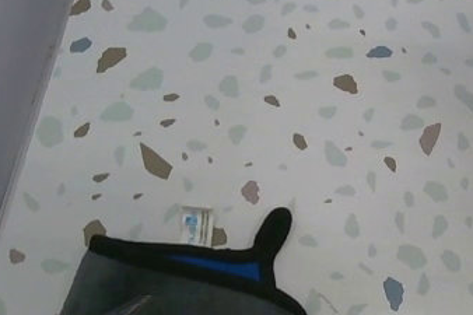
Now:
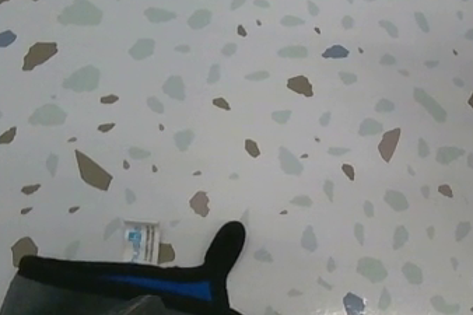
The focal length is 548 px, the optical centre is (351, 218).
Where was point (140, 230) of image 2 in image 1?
[196, 215]
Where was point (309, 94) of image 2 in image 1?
[354, 91]
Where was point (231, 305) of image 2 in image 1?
[277, 286]
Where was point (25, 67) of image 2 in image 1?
[99, 70]
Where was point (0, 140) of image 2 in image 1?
[76, 134]
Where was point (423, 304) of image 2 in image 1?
[461, 290]
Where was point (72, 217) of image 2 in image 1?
[136, 203]
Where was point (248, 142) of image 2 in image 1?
[296, 135]
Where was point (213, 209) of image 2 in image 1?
[263, 197]
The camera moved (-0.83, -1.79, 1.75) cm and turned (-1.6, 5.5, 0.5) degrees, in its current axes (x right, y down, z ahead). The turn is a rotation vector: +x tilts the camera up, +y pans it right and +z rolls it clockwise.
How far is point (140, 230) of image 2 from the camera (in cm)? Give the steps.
Match in image 1: (196, 215)
Lens distortion: small
With the camera's turn undone = (196, 215) rotated by (1.6, -5.5, -0.5) degrees = (137, 201)
Parallax in y = 201 - 230 = -29 px
Pixels from centre = 201 - 218 = -17 px
Depth = (focal length * move down - pixels from centre * move ahead) / parallax = (548 * (-1.79) - (-17) * 1.75) / (-29) = (-980.92 - (-29.75)) / (-29) = -951.17 / (-29) = 32.8 cm
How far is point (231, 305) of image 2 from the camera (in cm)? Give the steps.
Match in image 1: (277, 286)
Lens distortion: small
With the camera's turn undone = (277, 286) rotated by (1.6, -5.5, -0.5) degrees = (223, 272)
Parallax in y = 272 - 305 = -33 px
Pixels from centre = 272 - 218 = 54 px
Depth = (focal length * move down - pixels from centre * move ahead) / parallax = (548 * (-1.79) - 54 * 1.75) / (-33) = (-980.92 - 94.5) / (-33) = -1075.42 / (-33) = 32.6 cm
